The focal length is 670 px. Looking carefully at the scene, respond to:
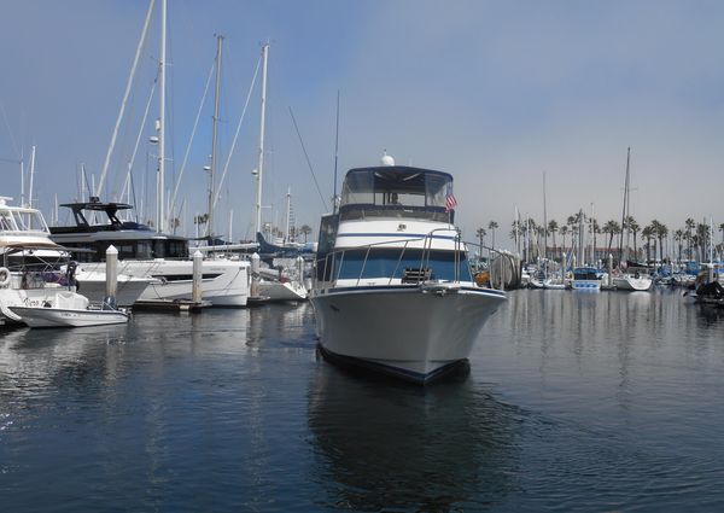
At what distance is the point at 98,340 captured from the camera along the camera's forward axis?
939 inches

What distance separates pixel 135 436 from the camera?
11461 mm

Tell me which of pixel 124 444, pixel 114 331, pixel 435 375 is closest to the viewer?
pixel 124 444

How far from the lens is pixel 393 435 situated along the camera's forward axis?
38.6ft

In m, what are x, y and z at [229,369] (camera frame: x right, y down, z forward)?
(-3.65, 3.14, 18.47)

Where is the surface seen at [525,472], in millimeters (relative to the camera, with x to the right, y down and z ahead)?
(2422, 3200, 9898)

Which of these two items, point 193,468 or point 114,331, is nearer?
point 193,468

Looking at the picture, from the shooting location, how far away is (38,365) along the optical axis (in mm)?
18531

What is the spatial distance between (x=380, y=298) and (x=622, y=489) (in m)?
6.42

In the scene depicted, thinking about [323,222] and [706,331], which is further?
[706,331]

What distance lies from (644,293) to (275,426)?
72.4 meters

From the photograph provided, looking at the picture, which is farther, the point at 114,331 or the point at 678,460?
the point at 114,331

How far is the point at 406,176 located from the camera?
18922 mm

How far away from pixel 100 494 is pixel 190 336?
698 inches

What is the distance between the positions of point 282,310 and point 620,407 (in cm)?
2873

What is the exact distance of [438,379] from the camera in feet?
53.0

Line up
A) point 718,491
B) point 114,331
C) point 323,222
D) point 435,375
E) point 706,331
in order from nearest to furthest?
point 718,491, point 435,375, point 323,222, point 114,331, point 706,331

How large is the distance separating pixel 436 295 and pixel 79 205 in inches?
1282

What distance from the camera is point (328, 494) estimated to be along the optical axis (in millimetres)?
8953

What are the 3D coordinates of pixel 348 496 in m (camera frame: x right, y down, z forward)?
(-0.18, 3.19, 8.87)

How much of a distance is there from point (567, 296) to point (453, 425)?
60.2m

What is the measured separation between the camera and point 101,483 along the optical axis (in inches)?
361

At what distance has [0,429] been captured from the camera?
1179 centimetres
